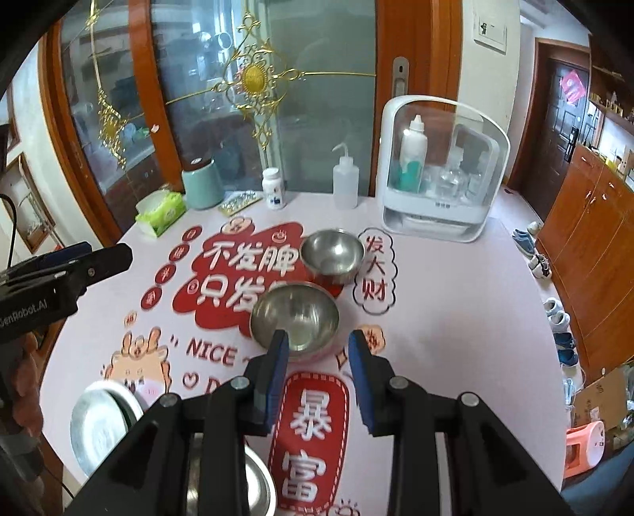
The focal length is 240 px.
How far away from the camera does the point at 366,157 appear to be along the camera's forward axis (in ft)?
1.907

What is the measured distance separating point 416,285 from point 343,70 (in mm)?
504

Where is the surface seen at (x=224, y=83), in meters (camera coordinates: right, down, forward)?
(-0.242, -0.489, 0.449)

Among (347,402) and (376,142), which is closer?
(347,402)

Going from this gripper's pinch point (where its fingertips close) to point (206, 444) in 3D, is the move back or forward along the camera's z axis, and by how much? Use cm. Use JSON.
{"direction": "back", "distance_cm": 8.0}

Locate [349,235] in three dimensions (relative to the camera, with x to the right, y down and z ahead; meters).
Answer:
(0.056, -0.067, 0.429)

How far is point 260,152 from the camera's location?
2.002 feet

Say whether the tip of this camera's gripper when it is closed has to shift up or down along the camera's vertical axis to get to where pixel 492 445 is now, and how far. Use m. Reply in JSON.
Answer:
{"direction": "down", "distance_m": 0.017}

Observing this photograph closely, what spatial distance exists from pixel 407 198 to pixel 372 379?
16.30 inches

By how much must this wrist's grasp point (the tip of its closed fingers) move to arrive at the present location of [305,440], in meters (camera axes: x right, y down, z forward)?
(-0.017, 0.181, 0.132)

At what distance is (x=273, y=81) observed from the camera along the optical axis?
446 mm

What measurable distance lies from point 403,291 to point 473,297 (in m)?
0.147

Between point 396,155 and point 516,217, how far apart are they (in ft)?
7.818

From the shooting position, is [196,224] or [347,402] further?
[196,224]

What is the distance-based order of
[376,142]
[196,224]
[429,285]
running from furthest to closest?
[196,224] → [376,142] → [429,285]

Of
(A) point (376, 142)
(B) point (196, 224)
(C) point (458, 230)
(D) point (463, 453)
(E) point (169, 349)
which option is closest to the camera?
(D) point (463, 453)

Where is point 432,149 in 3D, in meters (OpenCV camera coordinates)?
(0.221, -0.240, 0.387)

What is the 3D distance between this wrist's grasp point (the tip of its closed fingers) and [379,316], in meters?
0.274

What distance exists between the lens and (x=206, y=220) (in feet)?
1.922

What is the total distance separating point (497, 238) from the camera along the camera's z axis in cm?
50.1

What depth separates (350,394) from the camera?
0.992ft

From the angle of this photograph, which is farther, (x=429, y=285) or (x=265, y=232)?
(x=265, y=232)

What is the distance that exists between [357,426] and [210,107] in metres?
0.782

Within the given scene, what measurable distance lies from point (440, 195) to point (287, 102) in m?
0.426

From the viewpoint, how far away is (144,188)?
1.046m

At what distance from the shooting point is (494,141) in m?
0.316

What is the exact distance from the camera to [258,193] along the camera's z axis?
65.2 centimetres
